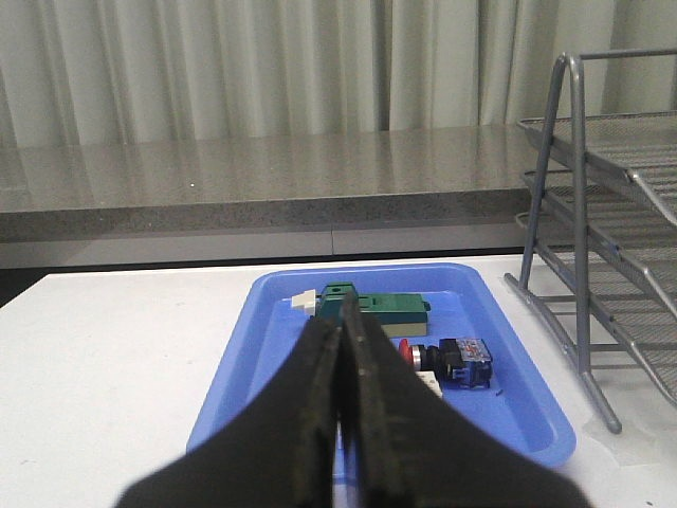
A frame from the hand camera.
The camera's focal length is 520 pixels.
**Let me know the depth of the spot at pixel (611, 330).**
39.5 centimetres

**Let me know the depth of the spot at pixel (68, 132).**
127.8 centimetres

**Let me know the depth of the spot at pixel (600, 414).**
40.6 centimetres

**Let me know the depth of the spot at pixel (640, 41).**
114.8 centimetres

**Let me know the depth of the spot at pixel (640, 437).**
38.2 centimetres

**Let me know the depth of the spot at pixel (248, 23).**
116.9 centimetres

